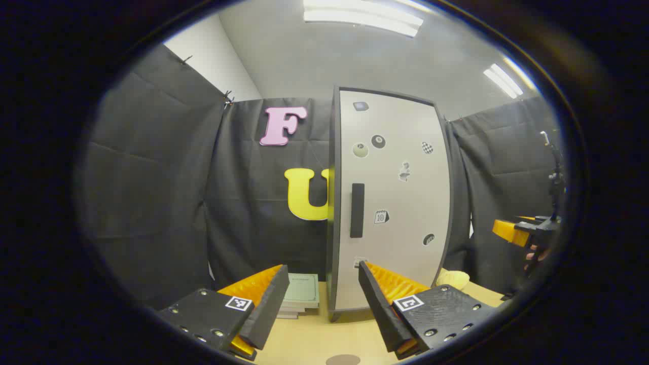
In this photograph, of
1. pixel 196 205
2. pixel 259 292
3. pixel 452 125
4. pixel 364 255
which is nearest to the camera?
pixel 259 292

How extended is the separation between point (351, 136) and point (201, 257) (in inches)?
42.89

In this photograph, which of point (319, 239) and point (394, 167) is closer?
point (394, 167)

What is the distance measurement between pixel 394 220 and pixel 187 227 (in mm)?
1012

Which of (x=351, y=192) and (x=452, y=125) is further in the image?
(x=452, y=125)

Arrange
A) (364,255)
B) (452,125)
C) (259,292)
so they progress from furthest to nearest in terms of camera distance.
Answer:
(452,125)
(364,255)
(259,292)

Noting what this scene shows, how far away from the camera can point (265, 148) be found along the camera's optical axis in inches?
40.09

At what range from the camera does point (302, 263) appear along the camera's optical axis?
0.922m

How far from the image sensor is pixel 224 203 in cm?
89.2

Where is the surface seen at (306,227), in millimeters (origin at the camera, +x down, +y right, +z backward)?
(289, -101, -940)

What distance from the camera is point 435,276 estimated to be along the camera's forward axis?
1.311ft

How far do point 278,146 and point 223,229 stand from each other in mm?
730

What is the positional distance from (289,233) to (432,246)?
77.7 cm

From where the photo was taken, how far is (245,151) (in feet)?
3.256

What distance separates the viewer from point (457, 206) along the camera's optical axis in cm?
93.6

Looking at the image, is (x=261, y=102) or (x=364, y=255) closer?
(x=364, y=255)

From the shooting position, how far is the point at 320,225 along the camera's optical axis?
0.945m

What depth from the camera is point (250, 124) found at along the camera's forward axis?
1.042 m

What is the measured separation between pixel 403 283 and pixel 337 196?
1.124 feet

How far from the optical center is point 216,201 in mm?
881

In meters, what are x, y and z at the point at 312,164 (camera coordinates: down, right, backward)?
(-0.151, -0.073, -1.039)

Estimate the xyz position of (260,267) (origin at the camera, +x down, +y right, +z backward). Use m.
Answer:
(0.627, -0.422, -0.899)

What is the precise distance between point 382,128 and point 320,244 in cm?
80.7
